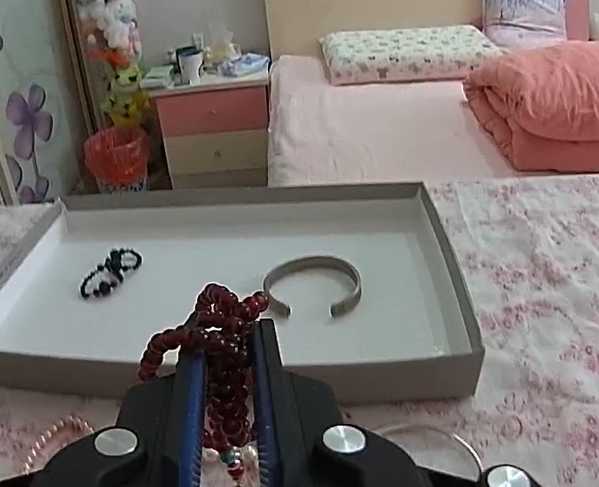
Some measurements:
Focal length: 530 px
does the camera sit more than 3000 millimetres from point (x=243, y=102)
No.
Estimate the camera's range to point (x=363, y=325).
34.0 centimetres.
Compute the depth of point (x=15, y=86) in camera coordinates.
164.2 centimetres.
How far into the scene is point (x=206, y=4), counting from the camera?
210.8 centimetres.
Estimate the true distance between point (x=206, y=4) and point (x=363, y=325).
211.3 centimetres.
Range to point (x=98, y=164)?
198.3 centimetres.
